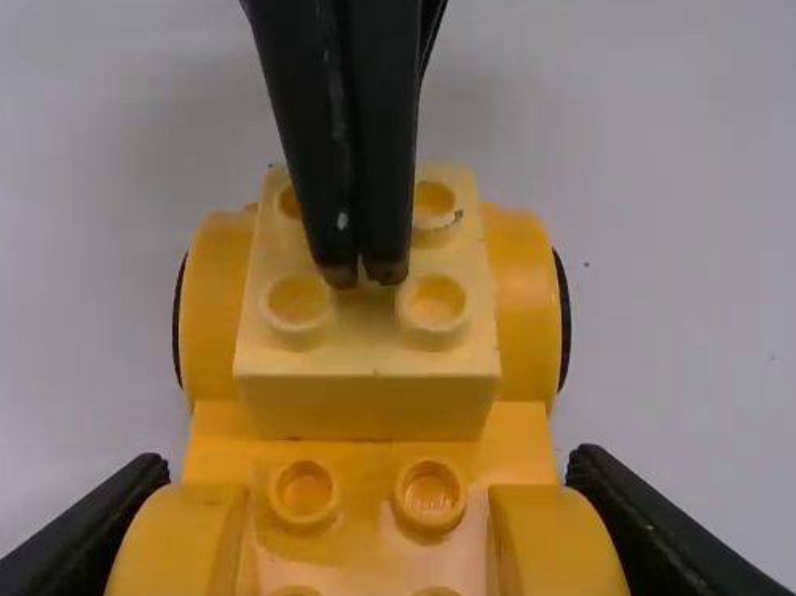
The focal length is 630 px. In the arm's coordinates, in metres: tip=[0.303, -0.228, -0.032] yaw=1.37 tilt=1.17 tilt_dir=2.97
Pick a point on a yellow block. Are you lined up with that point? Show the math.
Yellow block: at (370, 360)
Spot straight below the gripper: (367, 485)
Error right in the picture ≈ 0.002 m
Error up in the picture ≈ 0.004 m
Picture right, in the arm's axes = (cos(yaw), sin(yaw)) = (cos(1.37), sin(1.37)) = (0.199, 0.980)
Picture up, in the arm's axes = (-sin(yaw), cos(yaw)) = (-0.980, 0.199)
Move = error right × picture right + error up × picture up = 0.002 × (0.199, 0.980) + 0.004 × (-0.980, 0.199) = (-0.004, 0.003) m
New position = tip + move = (0.303, -0.228) + (-0.004, 0.003) = (0.299, -0.225) m
Distance to move = √((-0.004)² + 0.003²) = 0.005 m
Lined up (within 0.02 m)? 0.005 < 0.02, so yes
